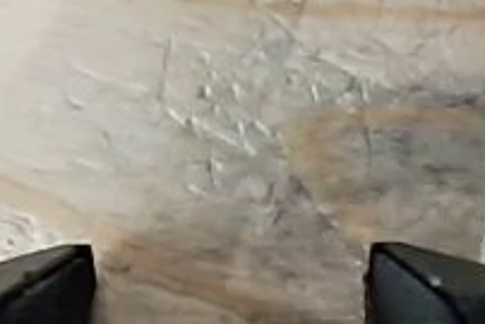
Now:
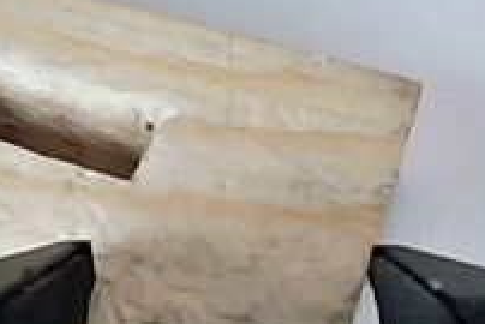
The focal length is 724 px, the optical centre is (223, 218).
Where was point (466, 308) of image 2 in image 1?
on the gripper
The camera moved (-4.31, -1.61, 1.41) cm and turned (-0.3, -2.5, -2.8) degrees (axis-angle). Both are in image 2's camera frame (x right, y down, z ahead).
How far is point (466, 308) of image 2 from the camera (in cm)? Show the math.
Same point in image 1: it moves with the camera, so can't triangulate
Estimated depth: about 7.2 cm
